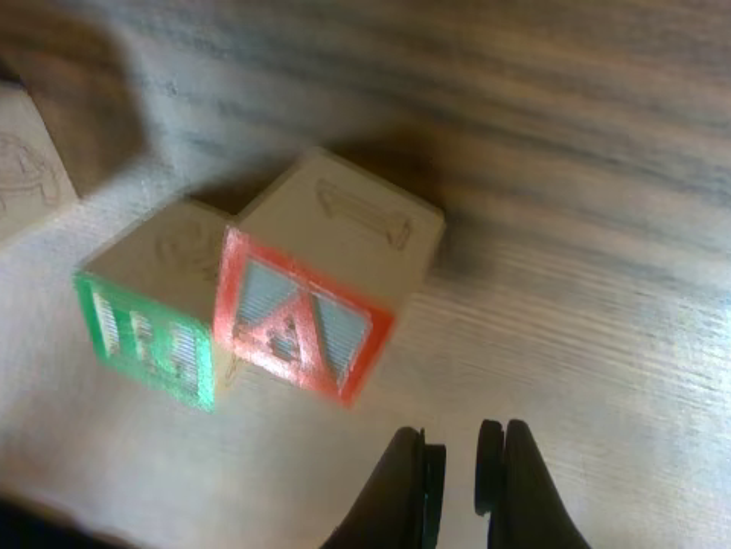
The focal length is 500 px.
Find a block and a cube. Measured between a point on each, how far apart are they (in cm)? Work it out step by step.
Block: pixel (331, 244), depth ≈ 8.6 cm
Cube: pixel (9, 188), depth ≈ 11.0 cm
Offset in the image plane ≈ 7.9 cm
Depth offset = 11.0 − 8.6 = 2.4 cm
Distance = √(offset in the image plane² + depth offset²) = √(7.9² + 2.4²) = 8.3 cm
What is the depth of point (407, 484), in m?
0.068
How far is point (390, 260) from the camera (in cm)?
8.8
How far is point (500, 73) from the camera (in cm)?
8.2
